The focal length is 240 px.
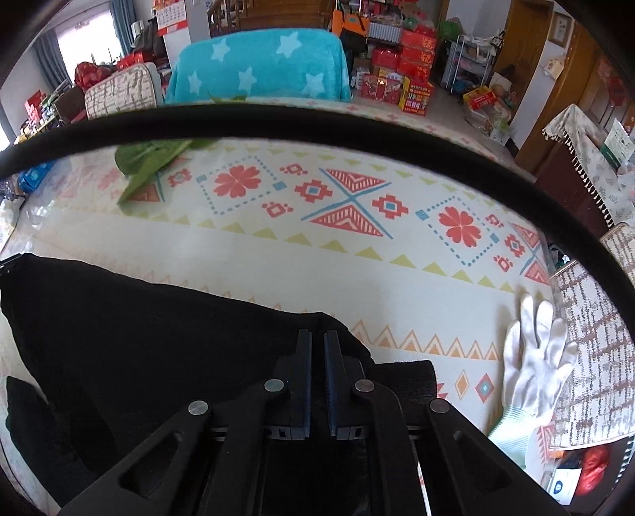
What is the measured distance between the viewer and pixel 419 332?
0.577ft

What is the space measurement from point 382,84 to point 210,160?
234.1cm

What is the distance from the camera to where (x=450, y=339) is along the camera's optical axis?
0.172 m

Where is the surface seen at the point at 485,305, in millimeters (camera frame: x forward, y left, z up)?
(185, -161, -29)

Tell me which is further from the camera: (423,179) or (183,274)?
(423,179)

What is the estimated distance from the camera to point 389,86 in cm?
172.1

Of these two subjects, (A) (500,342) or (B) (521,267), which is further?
(B) (521,267)

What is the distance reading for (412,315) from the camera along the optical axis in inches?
7.15

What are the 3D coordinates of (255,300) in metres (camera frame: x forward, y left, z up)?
(0.185, 0.045, -0.021)

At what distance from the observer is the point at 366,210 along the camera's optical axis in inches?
8.96

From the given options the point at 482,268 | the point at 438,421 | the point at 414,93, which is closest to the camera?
the point at 438,421

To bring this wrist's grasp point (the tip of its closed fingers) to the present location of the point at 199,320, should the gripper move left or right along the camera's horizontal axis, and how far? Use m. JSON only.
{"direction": "left", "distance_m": 0.082}

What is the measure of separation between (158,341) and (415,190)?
286 mm

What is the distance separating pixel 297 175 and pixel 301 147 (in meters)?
0.057

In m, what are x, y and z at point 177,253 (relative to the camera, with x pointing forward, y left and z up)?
(0.203, 0.127, 0.019)

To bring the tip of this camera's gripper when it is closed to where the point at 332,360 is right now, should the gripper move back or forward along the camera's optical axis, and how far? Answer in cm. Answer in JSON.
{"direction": "back", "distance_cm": 3.7}

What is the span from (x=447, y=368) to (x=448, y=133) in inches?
14.74

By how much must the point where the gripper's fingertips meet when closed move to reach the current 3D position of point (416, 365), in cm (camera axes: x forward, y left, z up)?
(1.5, -6.7, -2.5)

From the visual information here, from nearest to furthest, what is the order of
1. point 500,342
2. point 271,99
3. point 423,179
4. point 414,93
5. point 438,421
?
point 438,421 → point 500,342 → point 423,179 → point 271,99 → point 414,93

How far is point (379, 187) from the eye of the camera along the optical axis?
243 mm

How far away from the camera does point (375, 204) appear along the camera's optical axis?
0.232 m

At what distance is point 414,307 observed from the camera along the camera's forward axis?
0.607ft

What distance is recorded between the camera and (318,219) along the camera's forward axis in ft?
0.727

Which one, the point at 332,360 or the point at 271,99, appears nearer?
the point at 332,360

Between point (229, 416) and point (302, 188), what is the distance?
22.0cm

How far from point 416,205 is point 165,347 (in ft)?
0.868

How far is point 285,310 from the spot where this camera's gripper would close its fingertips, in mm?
59
